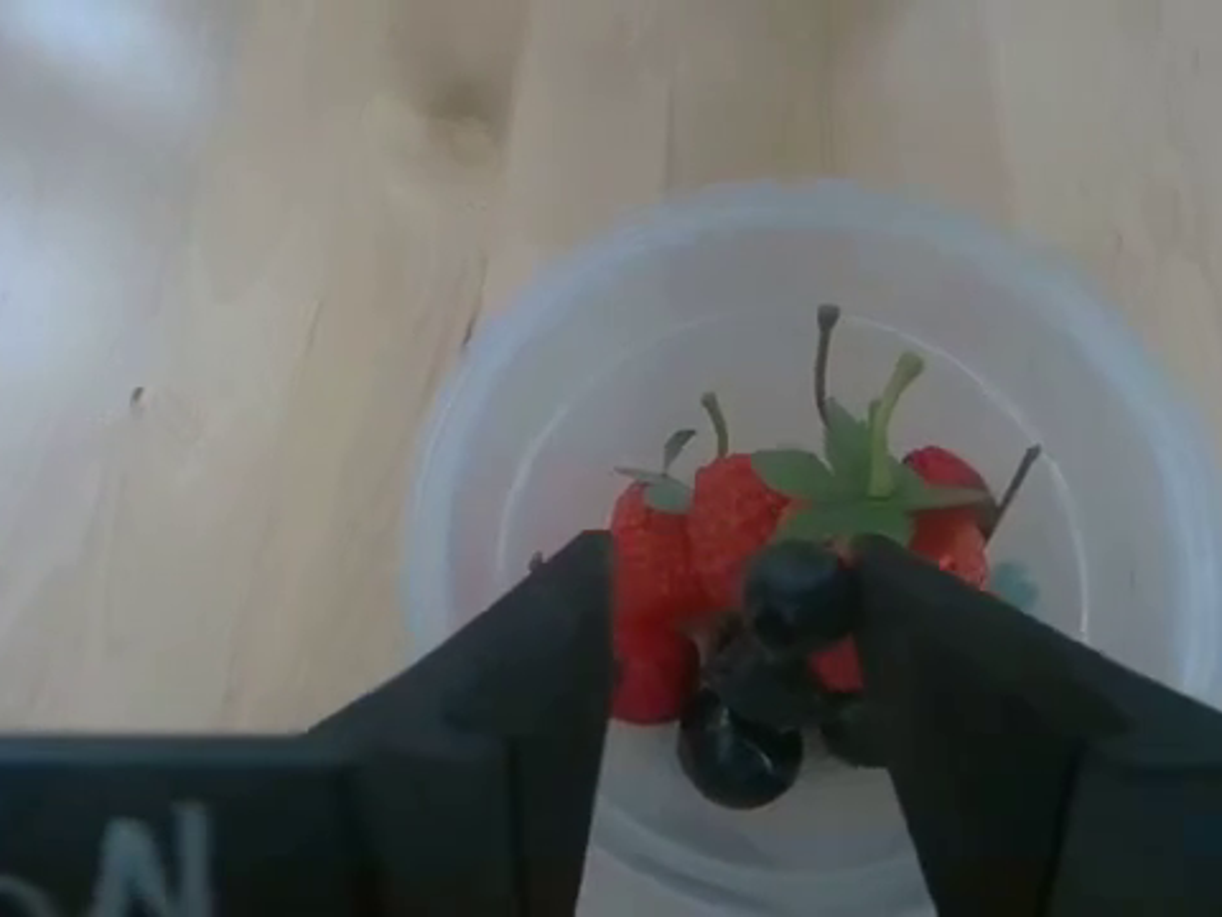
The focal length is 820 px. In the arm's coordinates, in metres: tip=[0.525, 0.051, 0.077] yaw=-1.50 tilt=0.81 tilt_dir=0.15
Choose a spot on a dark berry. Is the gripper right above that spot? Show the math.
Dark berry: pixel (800, 592)
Going straight down, the gripper lands at: (731, 598)
Gap right in the picture ≈ 0.008 m
Gap up in the picture ≈ -0.002 m
Picture right, in the arm's axes = (cos(yaw), sin(yaw)) = (cos(-1.50), sin(-1.50)) = (0.071, -0.997)
Picture up, in the arm's axes = (-sin(yaw), cos(yaw)) = (0.997, 0.071)
Move = gap right × picture right + gap up × picture up = 0.008 × (0.071, -0.997) + (-0.002) × (0.997, 0.071) = (-0.001, -0.008) m
Goal = tip + move = (0.525, 0.051) + (-0.001, -0.008) = (0.524, 0.043) m
Length of the move = √((-0.001)² + (-0.008)²) = 0.008 m
Lined up (within 0.02 m)? 0.008 < 0.02, so yes
